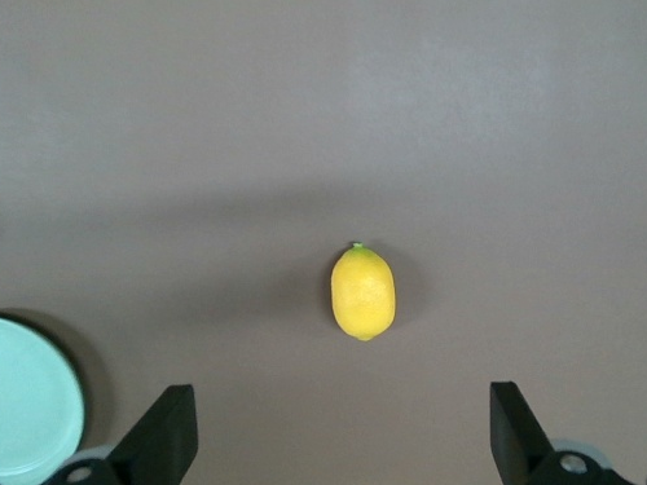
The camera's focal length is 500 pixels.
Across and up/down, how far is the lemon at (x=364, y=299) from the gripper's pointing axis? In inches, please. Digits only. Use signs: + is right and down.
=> (0.1, 2.4)
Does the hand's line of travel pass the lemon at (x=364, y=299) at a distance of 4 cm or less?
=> Nope.
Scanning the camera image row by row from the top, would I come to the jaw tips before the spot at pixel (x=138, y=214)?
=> Nope.
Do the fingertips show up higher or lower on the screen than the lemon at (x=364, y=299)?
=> Lower.
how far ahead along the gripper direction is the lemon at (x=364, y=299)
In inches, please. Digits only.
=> 11.6
